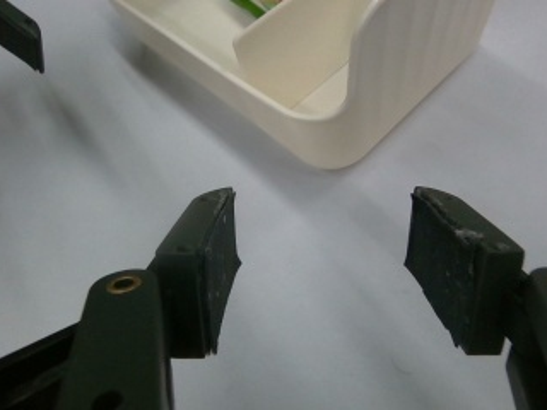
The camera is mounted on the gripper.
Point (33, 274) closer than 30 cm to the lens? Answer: yes
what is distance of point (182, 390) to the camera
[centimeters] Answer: It's roughly 15.6 cm from the lens.
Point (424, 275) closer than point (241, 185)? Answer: yes
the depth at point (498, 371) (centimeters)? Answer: I'd estimate 12.6 cm.
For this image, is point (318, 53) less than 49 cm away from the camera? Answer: yes
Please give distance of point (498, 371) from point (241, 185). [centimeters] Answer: The distance is about 14.2 cm.
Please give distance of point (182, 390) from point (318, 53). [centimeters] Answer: 17.6 cm
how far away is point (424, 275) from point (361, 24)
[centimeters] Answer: Approximately 7.4 cm.
